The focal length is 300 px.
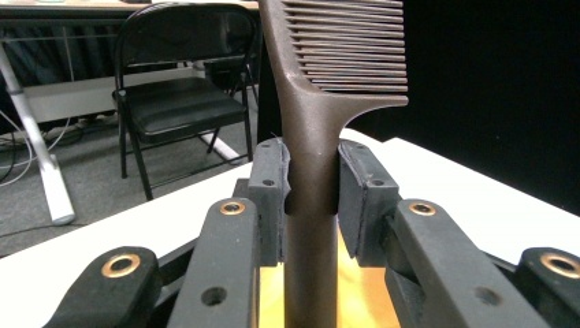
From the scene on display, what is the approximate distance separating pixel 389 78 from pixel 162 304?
3.87 inches

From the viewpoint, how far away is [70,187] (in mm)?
1238

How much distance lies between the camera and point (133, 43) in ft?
2.49

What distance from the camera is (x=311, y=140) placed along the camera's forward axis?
10.0 cm

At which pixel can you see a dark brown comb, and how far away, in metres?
(322,137), 0.100 metres

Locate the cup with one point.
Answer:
(359, 287)

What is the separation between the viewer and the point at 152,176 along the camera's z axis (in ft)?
4.29

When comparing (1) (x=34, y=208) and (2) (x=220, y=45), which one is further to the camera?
(1) (x=34, y=208)

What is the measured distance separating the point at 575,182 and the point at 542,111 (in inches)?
6.59

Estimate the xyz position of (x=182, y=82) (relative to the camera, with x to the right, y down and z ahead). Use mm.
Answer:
(-434, -331, 1210)

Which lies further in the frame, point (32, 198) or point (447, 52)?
point (32, 198)

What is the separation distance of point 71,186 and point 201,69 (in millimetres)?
772

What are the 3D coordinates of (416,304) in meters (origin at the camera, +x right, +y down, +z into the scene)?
(0.029, 0.032, 0.067)

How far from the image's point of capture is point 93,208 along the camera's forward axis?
1153mm

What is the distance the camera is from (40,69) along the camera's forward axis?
1.34 meters

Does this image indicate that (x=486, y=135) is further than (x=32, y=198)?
No

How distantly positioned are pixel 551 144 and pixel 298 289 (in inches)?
31.31

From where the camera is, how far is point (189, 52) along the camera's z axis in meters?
0.90

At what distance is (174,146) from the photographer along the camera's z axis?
1.53m
